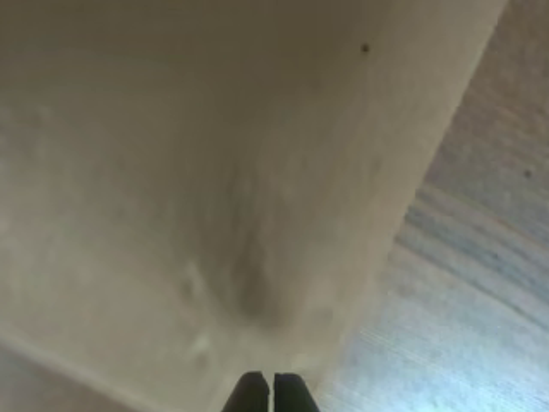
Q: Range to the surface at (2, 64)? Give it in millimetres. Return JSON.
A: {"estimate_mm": 227}
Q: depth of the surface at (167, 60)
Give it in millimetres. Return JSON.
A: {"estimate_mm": 218}
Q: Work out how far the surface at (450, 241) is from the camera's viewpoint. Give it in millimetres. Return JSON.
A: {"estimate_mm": 226}
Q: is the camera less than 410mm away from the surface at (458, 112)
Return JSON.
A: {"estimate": true}
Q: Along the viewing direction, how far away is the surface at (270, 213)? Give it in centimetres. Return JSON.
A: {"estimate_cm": 22.9}
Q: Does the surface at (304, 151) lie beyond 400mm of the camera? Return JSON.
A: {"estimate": false}
